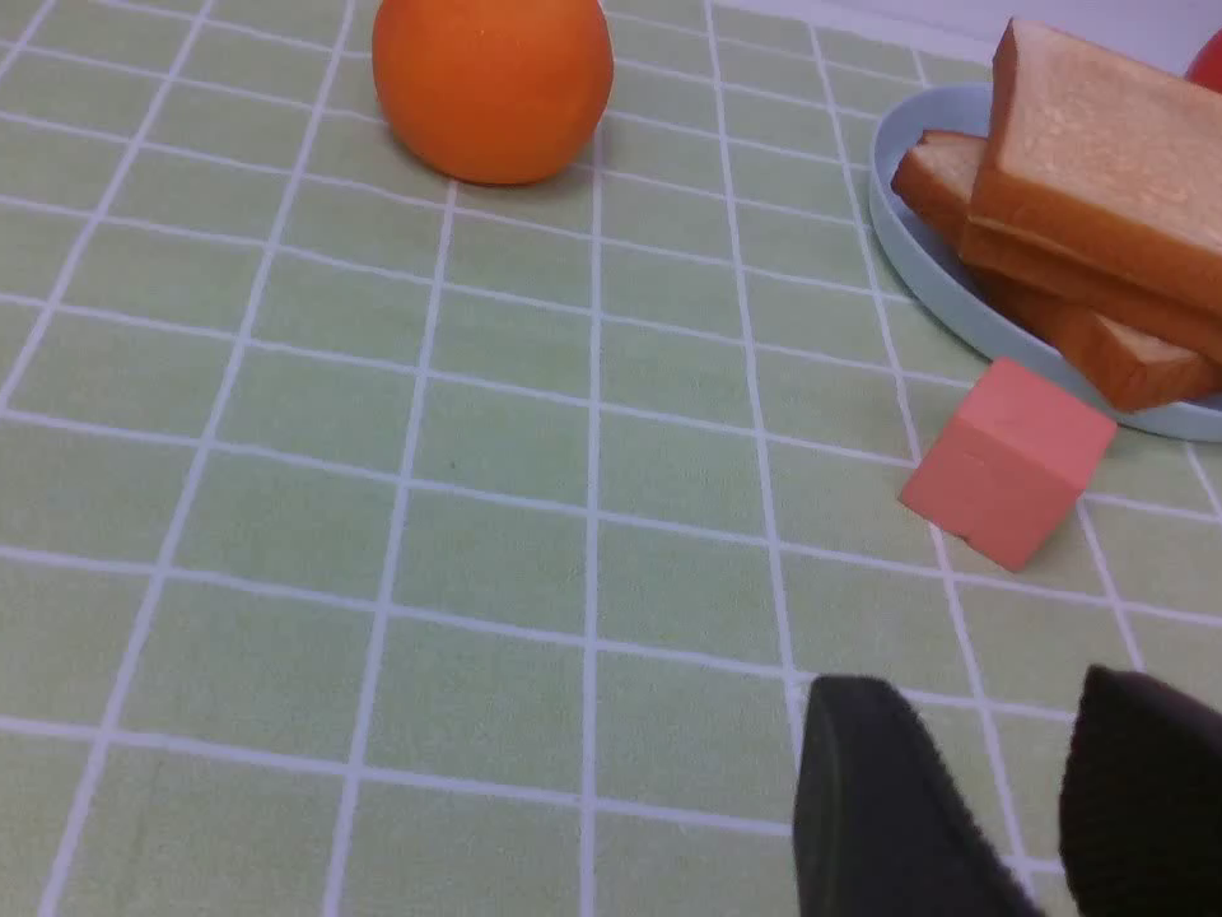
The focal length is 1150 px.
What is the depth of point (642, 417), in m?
0.321
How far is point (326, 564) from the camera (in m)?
0.260
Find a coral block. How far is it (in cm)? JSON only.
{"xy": [1008, 461], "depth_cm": 28.9}
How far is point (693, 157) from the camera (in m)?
0.432
